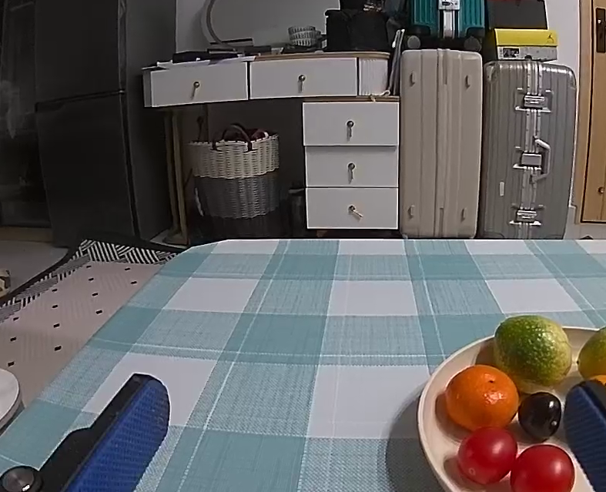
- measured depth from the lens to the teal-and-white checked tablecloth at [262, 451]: 27 cm
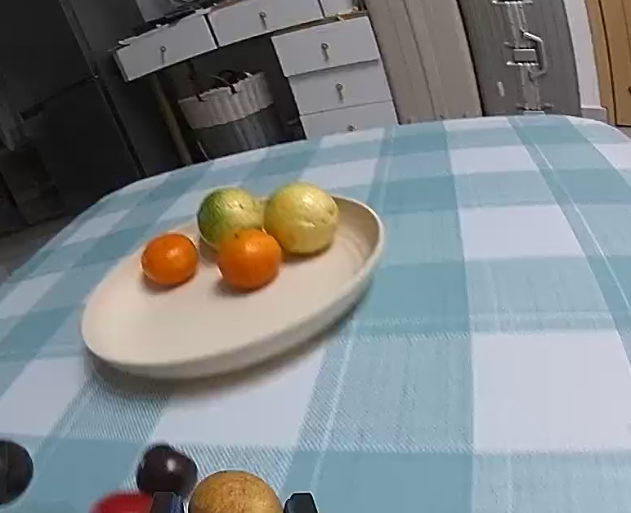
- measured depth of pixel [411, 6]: 167 cm
